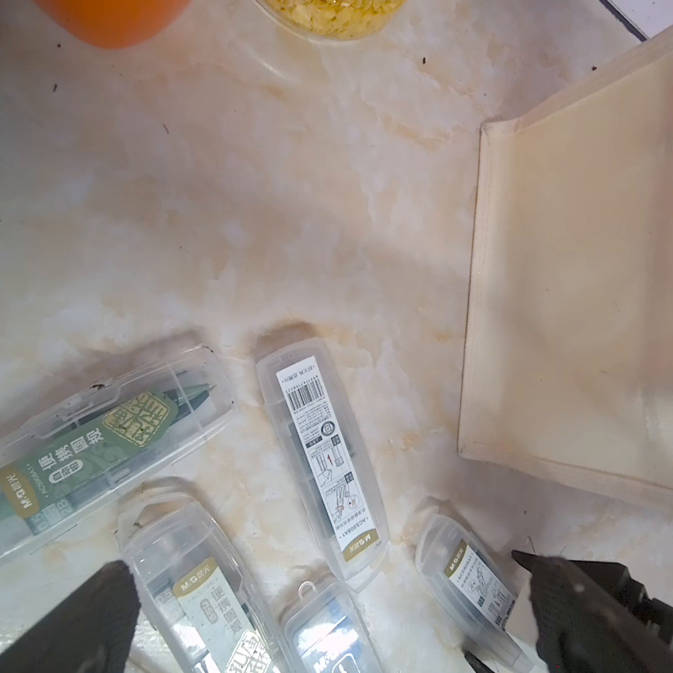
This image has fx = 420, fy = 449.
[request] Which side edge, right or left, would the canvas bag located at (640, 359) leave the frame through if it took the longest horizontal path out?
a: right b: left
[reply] b
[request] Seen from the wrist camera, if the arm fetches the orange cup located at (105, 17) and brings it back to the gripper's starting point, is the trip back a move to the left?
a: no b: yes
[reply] a
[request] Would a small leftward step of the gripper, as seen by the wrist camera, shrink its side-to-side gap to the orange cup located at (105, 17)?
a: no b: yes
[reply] b
